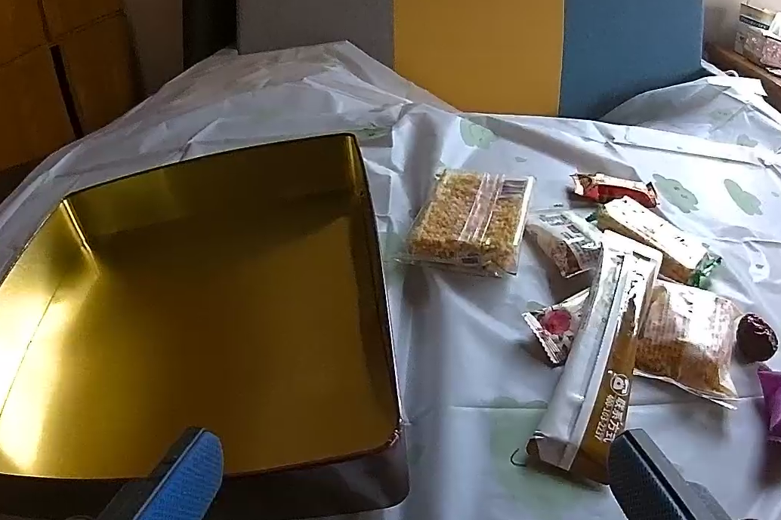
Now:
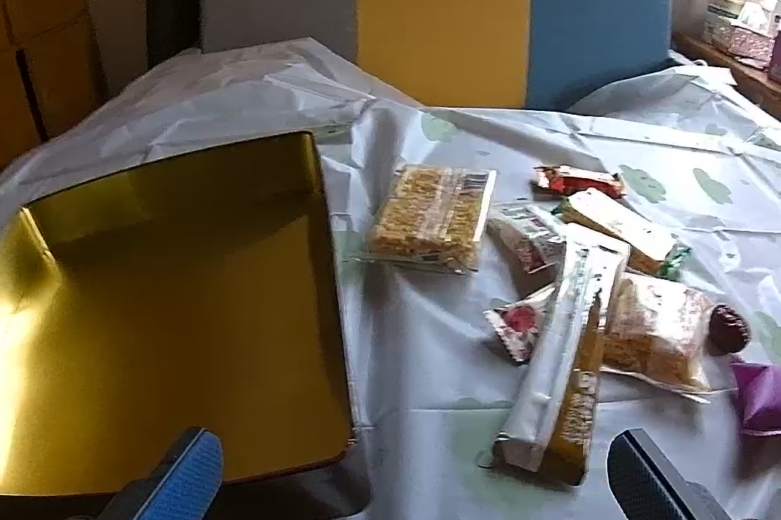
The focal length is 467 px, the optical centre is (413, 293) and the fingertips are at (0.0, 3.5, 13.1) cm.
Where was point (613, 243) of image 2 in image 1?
[647, 250]
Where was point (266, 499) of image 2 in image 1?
[296, 490]
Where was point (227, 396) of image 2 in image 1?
[262, 390]
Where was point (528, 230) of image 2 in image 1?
[564, 236]
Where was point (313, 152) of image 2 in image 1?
[356, 154]
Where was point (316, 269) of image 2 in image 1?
[358, 268]
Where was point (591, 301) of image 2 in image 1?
[625, 306]
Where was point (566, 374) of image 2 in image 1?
[599, 376]
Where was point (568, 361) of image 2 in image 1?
[602, 363]
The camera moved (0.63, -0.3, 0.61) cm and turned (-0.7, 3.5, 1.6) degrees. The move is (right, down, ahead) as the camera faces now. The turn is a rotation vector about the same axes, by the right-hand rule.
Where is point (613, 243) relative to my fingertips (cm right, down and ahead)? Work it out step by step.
In image 1: (647, 250)
Lens distortion: too large to triangulate
Estimated depth ≈ 28.7 cm
Right of the camera ≈ 13.2 cm
Down from the camera ≈ -3.3 cm
From the fingertips = (right, down, depth) − fingertips = (13.2, -3.3, 28.7) − (0.0, 3.5, 13.1) = (13.2, -6.8, 15.6) cm
Would closing now pinch that exact spot? no
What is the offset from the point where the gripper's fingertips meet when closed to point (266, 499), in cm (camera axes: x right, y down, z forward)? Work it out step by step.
In image 1: (296, 490)
Lens distortion: too large to triangulate
Estimated depth ≈ 15.0 cm
Right of the camera ≈ -5.3 cm
Down from the camera ≈ 7.4 cm
From the fingertips = (right, down, depth) − fingertips = (-5.3, 7.4, 15.0) − (0.0, 3.5, 13.1) = (-5.3, 3.9, 1.9) cm
Would closing now pinch that exact spot? no
